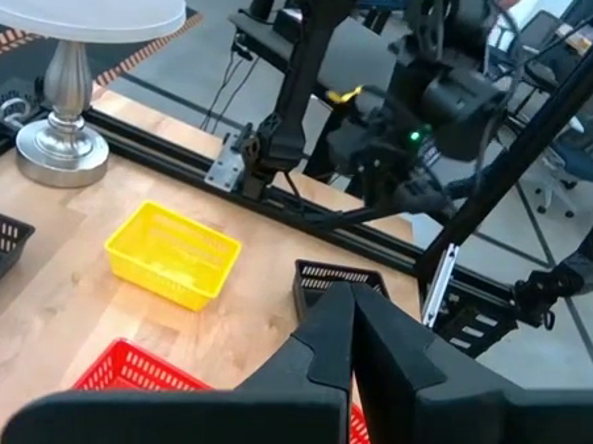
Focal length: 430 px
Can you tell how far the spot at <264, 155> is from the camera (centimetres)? It's about 70.4cm away.
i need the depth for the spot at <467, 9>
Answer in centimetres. The spot at <467, 9> sits about 39.2cm away.
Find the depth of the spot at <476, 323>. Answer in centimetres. Roughly 84.7cm from the viewpoint.
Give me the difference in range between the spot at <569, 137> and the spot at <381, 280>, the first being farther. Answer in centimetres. The spot at <569, 137> is 252.6cm farther back.
